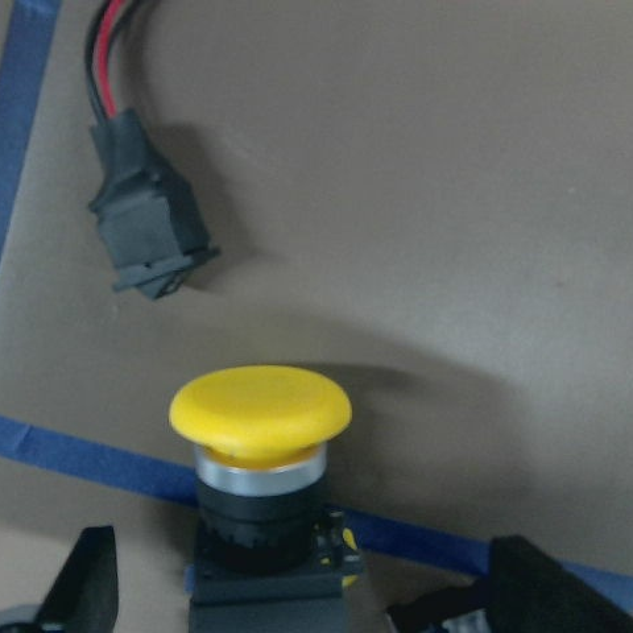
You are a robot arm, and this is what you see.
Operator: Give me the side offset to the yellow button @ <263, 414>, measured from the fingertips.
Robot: left by 1.0 cm
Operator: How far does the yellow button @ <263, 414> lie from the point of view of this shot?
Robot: 12.5 cm
